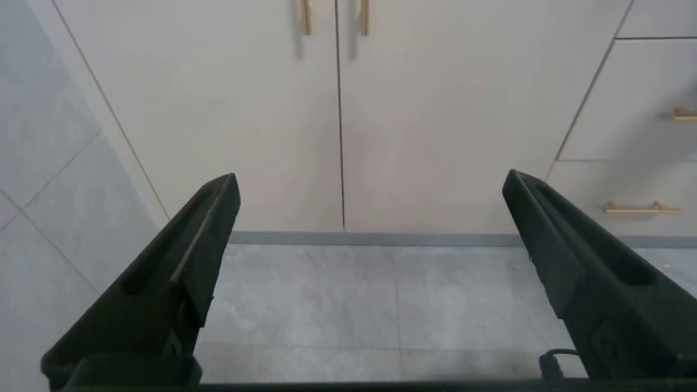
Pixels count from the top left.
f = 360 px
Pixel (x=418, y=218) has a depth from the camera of 28.8 inches.
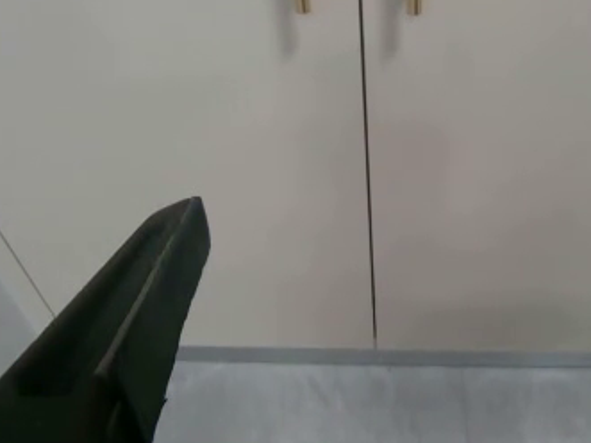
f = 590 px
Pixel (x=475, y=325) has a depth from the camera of 25.0 inches.
